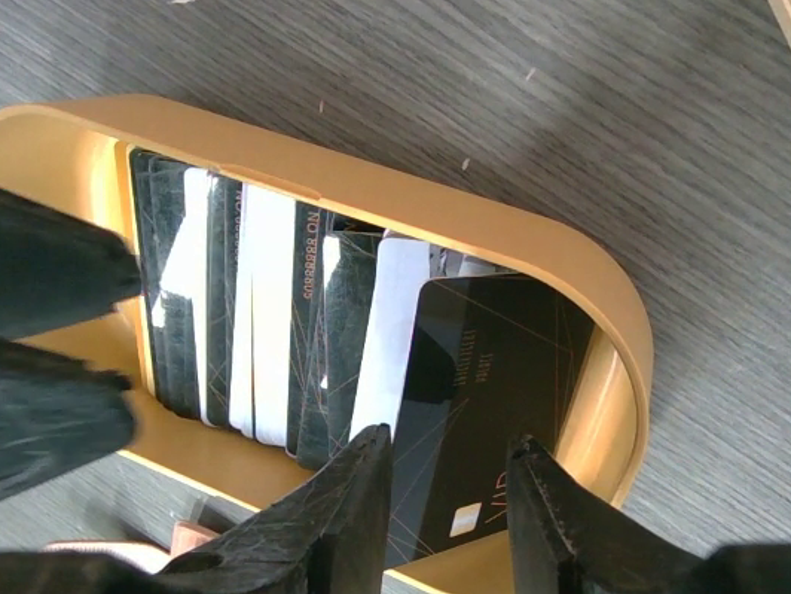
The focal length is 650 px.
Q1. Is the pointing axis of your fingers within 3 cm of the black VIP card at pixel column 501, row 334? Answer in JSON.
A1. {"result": true}

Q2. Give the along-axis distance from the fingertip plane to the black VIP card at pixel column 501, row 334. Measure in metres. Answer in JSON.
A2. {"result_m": 0.025}

